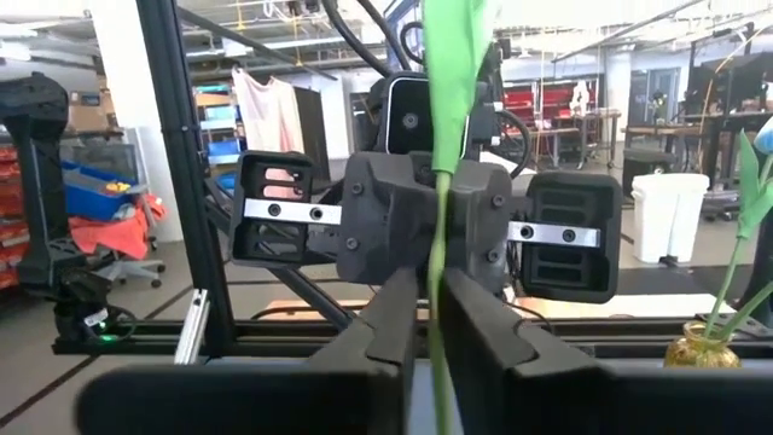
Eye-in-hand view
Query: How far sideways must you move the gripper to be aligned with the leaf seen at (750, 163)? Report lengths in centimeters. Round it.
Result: 34 right
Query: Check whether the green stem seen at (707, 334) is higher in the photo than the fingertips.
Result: no
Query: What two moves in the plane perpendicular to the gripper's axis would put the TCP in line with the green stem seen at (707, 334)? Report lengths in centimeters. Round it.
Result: 28 right, 17 down
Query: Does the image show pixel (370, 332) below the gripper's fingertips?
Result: yes
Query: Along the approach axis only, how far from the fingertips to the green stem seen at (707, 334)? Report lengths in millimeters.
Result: 199
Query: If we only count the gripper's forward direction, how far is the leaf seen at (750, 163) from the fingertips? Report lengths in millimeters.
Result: 274
